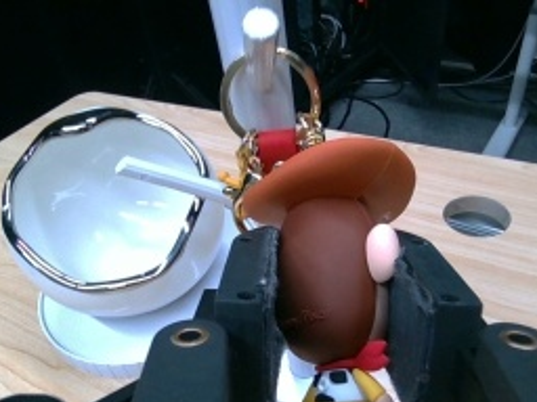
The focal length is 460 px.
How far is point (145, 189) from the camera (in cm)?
33.6
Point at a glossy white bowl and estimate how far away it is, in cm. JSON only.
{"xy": [114, 237], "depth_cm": 33.2}
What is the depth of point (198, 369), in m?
0.06
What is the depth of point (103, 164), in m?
0.31
